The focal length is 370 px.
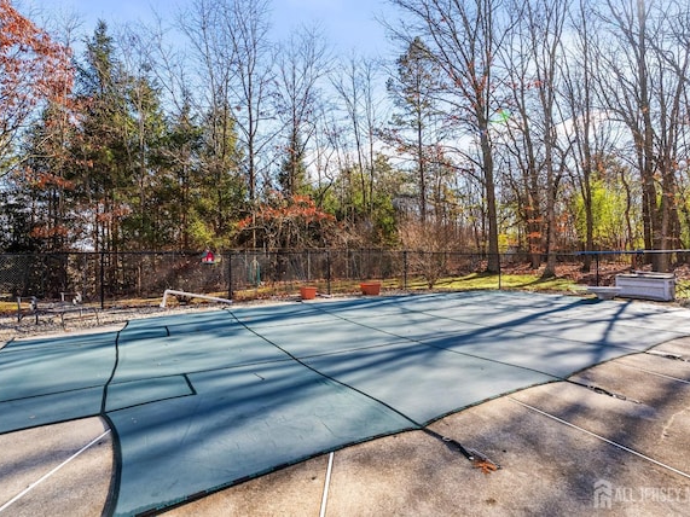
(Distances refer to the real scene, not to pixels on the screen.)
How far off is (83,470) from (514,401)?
2.90m

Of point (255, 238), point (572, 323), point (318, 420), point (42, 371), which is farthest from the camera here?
point (255, 238)

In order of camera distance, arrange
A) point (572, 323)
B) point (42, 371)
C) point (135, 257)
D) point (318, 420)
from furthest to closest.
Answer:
point (135, 257) → point (572, 323) → point (42, 371) → point (318, 420)

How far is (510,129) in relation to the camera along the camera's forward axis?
17.5 meters

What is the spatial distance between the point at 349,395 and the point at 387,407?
368 millimetres

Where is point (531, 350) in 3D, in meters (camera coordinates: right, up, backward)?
(2.14, -1.07, -4.30)

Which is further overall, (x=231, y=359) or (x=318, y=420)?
(x=231, y=359)

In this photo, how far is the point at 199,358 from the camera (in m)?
4.18

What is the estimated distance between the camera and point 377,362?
12.8ft

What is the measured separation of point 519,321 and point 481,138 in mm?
12053

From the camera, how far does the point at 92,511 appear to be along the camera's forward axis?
1662 mm

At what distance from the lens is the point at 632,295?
28.3 ft

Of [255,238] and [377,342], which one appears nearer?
[377,342]

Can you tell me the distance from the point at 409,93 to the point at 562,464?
1833 cm

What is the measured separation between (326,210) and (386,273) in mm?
6723

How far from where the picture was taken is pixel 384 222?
21.2 meters

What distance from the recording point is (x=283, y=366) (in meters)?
3.81

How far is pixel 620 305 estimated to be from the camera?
784 cm

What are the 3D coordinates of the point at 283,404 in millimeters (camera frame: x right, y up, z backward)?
(-479, -1128, -2833)

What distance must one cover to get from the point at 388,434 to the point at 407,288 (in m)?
10.1

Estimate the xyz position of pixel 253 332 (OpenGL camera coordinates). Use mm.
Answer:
(-1398, -1128, -5540)

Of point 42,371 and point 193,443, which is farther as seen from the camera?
point 42,371

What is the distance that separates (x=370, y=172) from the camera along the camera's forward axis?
2208 cm
